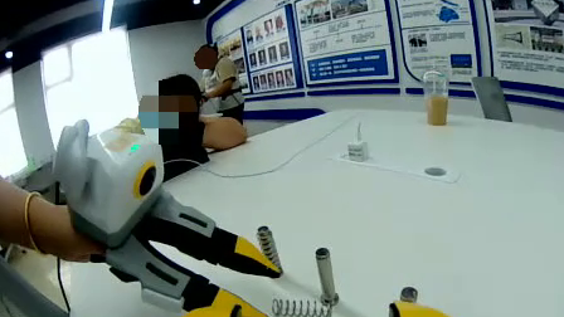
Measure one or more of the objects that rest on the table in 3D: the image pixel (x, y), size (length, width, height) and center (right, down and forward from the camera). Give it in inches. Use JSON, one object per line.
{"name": "metal cylindrical pin", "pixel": [329, 296], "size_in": [0.5, 0.4, 2.2], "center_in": [1.4, 4.0, 8.0]}

